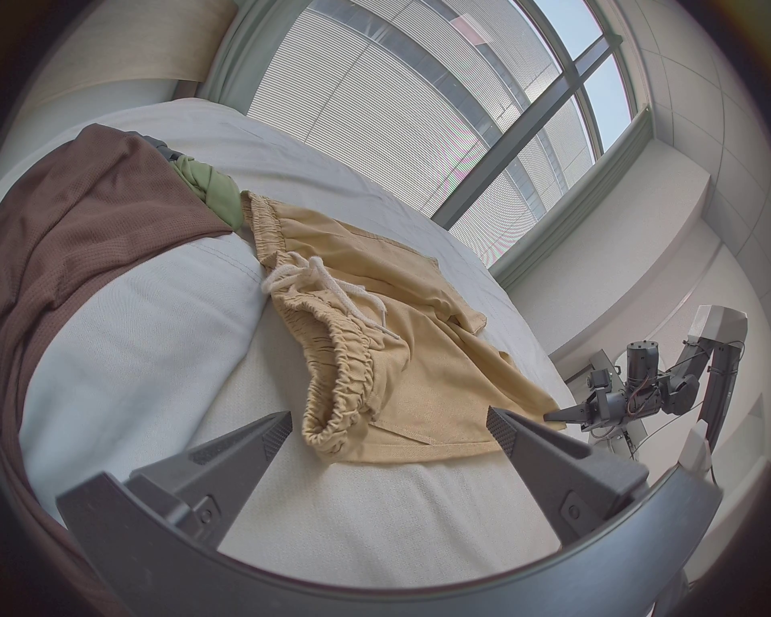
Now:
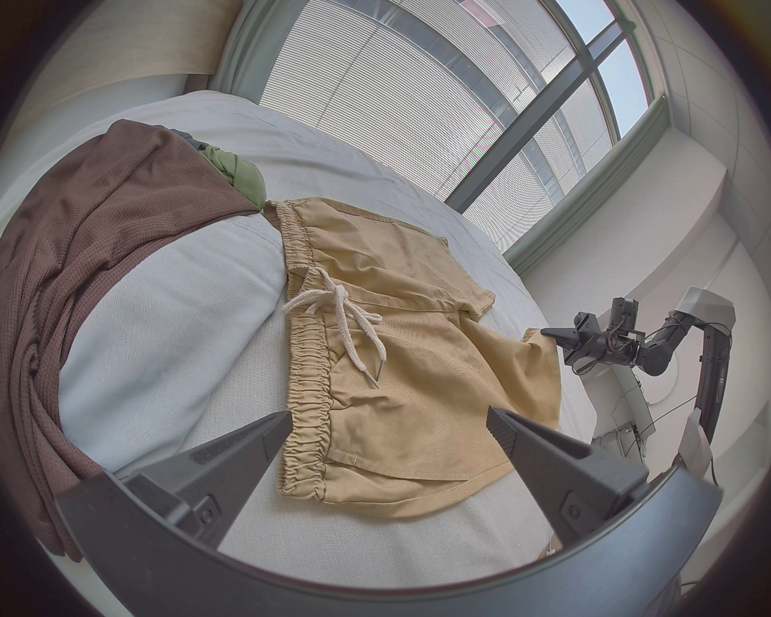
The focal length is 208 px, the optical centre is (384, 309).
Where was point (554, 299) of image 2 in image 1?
[540, 312]
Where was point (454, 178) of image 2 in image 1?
[438, 194]
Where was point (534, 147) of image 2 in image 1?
[516, 164]
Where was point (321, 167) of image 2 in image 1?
[306, 182]
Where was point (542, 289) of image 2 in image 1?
[527, 304]
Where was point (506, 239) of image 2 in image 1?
[489, 254]
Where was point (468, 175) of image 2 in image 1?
[453, 192]
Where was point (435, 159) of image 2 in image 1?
[421, 176]
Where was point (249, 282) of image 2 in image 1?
[216, 323]
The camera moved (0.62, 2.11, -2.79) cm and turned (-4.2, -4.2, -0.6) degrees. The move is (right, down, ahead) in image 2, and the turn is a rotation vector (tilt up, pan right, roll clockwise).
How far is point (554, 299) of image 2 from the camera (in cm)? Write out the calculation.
In image 1: (540, 312)
Lens distortion: too large to triangulate
Depth by eye ≈ 150.5 cm
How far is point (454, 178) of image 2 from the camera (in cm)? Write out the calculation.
In image 1: (438, 194)
Lens distortion: too large to triangulate
Depth by eye ≈ 121.7 cm
